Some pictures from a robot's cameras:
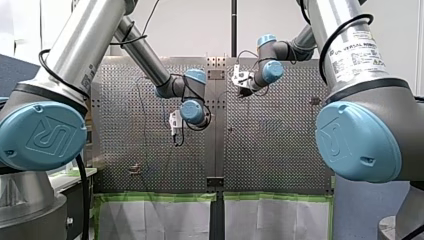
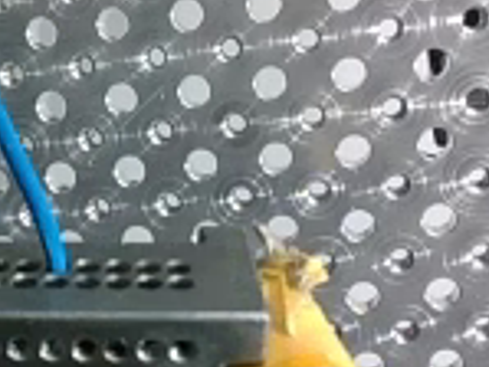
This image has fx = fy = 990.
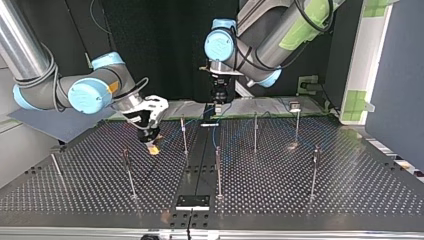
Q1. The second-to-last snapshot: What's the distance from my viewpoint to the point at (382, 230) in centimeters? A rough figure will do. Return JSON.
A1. {"result_cm": 27}

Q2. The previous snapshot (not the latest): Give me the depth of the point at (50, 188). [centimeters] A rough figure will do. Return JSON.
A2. {"result_cm": 28}

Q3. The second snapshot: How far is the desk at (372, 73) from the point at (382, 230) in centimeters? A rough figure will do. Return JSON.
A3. {"result_cm": 4}

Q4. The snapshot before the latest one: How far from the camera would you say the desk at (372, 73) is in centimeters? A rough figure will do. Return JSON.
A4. {"result_cm": 27}

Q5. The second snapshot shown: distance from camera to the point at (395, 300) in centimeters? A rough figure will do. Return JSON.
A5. {"result_cm": 28}

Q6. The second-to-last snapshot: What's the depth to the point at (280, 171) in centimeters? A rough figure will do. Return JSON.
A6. {"result_cm": 27}

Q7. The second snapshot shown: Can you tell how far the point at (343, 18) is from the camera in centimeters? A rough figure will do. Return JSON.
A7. {"result_cm": 26}

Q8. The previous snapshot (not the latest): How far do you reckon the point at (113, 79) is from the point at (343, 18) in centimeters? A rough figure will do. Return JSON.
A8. {"result_cm": 6}

